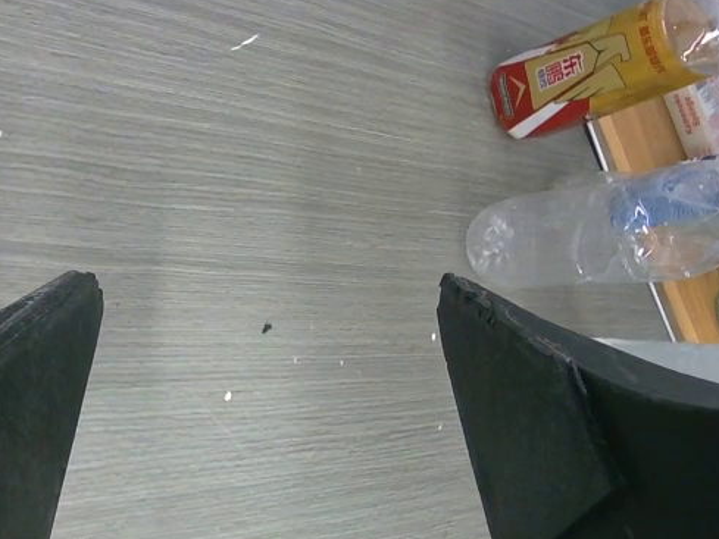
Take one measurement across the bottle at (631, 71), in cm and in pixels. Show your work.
Actual size ≈ 6.0 cm
Edge pixels: (611, 18), (642, 101)
Size in pixels = sqrt((642 - 611)^2 + (101 - 18)^2) = 89 px
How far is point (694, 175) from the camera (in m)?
0.350
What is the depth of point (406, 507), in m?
0.378
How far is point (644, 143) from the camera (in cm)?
55.5
